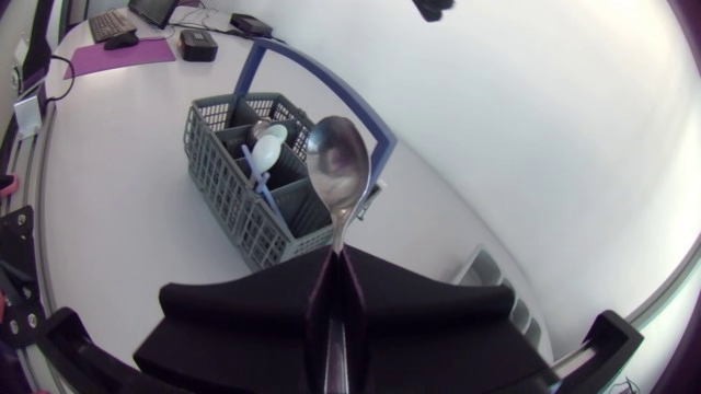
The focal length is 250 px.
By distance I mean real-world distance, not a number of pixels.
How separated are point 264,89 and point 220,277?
0.51 meters

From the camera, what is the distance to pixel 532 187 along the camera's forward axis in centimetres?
55.3

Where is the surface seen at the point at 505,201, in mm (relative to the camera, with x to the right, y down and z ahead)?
(486, 51, 618)

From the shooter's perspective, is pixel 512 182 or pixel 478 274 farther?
pixel 512 182

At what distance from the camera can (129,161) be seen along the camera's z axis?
0.28 m

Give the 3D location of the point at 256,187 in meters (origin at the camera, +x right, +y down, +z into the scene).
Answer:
(-0.075, 0.003, 0.215)

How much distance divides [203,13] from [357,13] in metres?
0.87

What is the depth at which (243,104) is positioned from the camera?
0.30m

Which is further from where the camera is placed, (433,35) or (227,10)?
(227,10)

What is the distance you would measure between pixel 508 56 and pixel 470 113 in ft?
0.70

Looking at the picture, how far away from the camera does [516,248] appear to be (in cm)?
61.6

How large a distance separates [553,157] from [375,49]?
0.66 meters

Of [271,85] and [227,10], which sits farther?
[227,10]

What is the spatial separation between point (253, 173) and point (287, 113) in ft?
0.59

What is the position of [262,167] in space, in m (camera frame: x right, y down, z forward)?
(-0.081, -0.017, 0.251)

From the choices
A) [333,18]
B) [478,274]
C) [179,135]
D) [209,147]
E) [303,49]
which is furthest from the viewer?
[303,49]

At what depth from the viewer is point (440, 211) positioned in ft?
1.91

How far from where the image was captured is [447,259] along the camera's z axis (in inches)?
18.23

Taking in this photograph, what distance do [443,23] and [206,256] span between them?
80.8 centimetres

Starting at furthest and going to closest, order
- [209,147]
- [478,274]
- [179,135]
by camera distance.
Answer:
[478,274], [179,135], [209,147]

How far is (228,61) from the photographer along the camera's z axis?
638 millimetres

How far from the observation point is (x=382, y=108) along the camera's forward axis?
80.3cm

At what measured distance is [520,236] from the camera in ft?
1.97
